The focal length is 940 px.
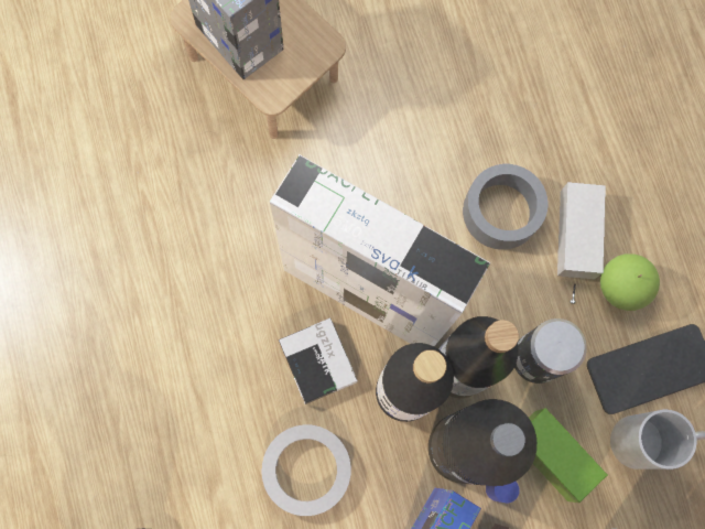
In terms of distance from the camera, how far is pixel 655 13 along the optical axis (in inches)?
52.10

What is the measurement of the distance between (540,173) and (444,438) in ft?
1.398

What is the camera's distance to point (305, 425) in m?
1.163

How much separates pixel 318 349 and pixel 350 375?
5.1cm

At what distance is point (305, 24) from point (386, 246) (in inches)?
16.01

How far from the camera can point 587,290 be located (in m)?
1.234

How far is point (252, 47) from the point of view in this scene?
1.107 m

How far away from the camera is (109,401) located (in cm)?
118.7

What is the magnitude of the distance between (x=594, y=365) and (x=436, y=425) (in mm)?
222

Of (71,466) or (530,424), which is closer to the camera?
(530,424)

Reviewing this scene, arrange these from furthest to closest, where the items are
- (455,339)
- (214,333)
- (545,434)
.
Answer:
(214,333), (545,434), (455,339)

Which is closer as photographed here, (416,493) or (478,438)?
(478,438)

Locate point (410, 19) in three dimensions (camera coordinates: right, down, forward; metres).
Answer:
(0.081, -0.343, 1.312)

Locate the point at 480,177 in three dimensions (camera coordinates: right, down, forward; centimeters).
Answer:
(16.6, -11.2, 121.4)

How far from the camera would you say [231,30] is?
3.398 ft

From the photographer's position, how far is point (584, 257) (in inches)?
47.36

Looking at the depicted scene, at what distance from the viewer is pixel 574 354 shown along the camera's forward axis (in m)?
1.092

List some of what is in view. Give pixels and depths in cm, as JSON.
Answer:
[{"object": "cylinder", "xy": [503, 493], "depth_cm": 111.2}, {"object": "can", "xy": [550, 351], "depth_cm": 109.2}, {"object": "phone", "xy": [649, 369], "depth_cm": 120.5}]
